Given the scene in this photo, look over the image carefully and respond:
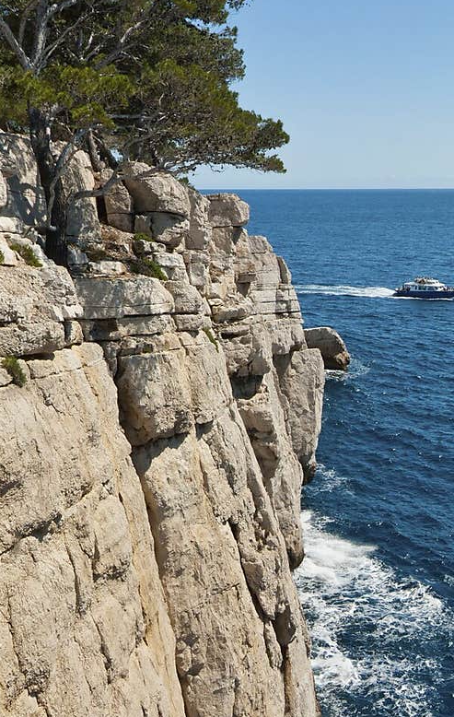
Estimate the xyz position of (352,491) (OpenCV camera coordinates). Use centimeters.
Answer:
(1032, 1099, 5507)

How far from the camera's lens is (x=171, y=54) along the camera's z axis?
102ft

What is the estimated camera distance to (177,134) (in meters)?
27.1

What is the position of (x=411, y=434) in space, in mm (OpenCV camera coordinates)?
(17937, 7438, 65483)

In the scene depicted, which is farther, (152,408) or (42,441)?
(152,408)

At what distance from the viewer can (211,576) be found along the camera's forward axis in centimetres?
2379

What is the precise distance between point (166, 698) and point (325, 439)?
46840 mm

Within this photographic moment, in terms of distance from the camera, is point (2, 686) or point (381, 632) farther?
point (381, 632)

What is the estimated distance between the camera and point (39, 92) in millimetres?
20099

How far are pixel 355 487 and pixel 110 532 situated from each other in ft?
132

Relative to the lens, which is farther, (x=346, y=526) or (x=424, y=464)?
(x=424, y=464)

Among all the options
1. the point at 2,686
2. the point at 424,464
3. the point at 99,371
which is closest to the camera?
the point at 2,686

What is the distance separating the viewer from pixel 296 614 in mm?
29730

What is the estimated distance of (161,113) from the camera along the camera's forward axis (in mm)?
26695

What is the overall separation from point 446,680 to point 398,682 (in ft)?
8.40

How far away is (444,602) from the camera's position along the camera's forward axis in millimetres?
40105

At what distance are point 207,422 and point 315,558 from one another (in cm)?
2440

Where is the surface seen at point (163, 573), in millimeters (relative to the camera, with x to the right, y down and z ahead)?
(-2179, 7319, 22653)

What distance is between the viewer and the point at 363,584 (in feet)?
139

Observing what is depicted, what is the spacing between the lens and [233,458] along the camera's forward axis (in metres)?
26.3

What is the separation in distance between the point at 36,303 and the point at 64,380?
1995mm

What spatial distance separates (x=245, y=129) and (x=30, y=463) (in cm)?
1797

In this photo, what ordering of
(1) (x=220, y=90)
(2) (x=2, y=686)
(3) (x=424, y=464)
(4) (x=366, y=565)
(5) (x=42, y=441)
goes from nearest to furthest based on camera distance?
(2) (x=2, y=686)
(5) (x=42, y=441)
(1) (x=220, y=90)
(4) (x=366, y=565)
(3) (x=424, y=464)
